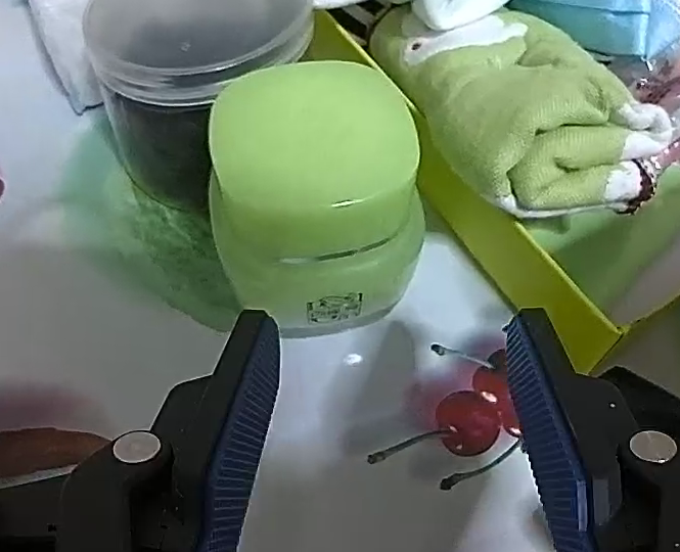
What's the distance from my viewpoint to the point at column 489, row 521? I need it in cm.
15 centimeters.
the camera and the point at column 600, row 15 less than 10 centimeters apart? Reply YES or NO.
NO.
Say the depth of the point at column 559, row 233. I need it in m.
0.19 meters.
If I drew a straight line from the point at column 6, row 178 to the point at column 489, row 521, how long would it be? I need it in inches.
8 inches.
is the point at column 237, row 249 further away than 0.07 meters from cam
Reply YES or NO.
YES.
